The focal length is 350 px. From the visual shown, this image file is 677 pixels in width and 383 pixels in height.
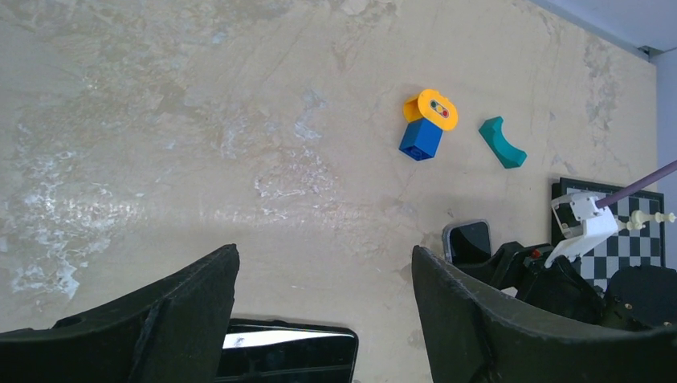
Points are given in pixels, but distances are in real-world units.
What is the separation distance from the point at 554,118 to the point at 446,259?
32.5 cm

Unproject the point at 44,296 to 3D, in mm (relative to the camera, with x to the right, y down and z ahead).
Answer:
(-236, 84, 276)

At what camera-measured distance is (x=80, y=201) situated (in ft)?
0.95

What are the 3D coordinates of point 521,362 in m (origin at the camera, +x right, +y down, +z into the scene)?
(0.032, 0.030, 0.059)

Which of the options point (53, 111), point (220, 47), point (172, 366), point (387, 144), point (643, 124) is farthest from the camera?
point (643, 124)

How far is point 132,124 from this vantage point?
309 millimetres

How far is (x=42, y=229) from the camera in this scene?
278 millimetres

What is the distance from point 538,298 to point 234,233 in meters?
0.30

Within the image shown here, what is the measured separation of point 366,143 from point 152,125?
8.79 inches

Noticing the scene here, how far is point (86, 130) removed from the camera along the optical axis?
0.29m

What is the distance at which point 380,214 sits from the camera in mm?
411

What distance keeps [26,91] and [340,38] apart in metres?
0.30

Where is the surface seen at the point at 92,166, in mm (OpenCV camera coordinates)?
(-210, -21, 295)

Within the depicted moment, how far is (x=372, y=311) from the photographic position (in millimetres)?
399

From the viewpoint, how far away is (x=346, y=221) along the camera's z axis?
1.285 ft

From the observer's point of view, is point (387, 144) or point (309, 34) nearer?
point (309, 34)

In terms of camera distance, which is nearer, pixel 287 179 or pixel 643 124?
pixel 287 179

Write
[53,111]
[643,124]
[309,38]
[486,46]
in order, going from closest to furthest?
1. [53,111]
2. [309,38]
3. [486,46]
4. [643,124]

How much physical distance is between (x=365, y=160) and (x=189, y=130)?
192 millimetres

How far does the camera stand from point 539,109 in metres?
0.55

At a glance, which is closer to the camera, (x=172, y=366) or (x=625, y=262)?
(x=172, y=366)

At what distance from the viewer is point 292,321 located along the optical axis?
0.36 metres

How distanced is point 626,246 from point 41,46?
2.755 feet
